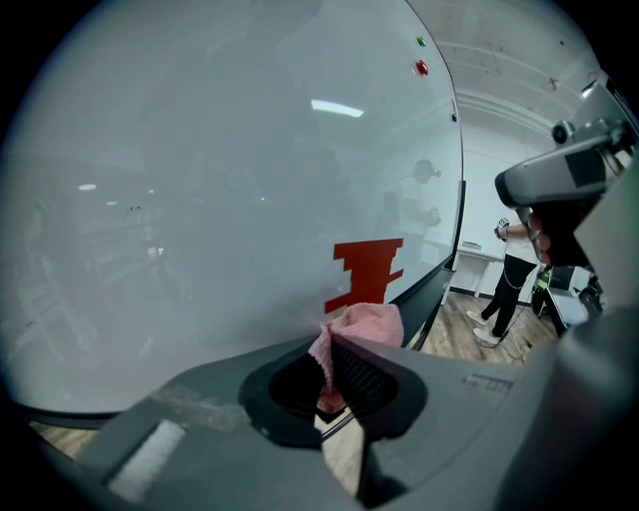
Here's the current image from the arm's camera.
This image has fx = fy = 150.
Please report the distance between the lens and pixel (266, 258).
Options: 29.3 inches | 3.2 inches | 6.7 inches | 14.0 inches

3.2 inches

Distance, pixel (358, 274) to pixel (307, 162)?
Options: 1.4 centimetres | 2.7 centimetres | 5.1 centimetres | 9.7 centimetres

9.7 centimetres

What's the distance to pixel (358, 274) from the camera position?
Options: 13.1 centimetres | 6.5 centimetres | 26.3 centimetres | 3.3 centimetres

13.1 centimetres

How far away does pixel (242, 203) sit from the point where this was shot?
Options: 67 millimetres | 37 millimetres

67 millimetres

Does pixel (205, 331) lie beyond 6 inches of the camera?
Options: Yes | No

No

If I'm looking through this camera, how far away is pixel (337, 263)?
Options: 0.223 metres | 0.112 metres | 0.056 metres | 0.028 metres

0.112 metres

